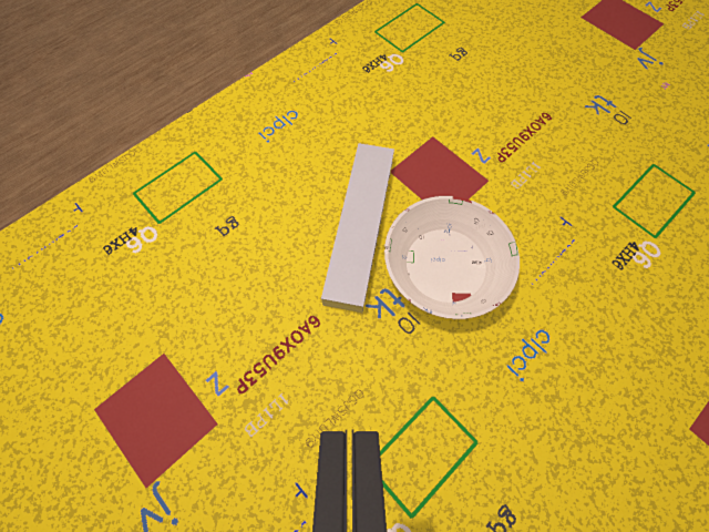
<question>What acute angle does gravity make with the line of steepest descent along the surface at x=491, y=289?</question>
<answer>38 degrees.</answer>
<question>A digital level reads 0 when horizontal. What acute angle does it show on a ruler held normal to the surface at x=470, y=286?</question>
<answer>89 degrees.</answer>
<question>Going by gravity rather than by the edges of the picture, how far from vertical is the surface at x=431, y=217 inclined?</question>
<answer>38 degrees.</answer>
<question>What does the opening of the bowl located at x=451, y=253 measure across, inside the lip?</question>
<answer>3 in.</answer>
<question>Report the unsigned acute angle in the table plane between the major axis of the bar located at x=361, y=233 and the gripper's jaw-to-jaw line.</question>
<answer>79 degrees.</answer>
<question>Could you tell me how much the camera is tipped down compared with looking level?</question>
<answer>67 degrees.</answer>
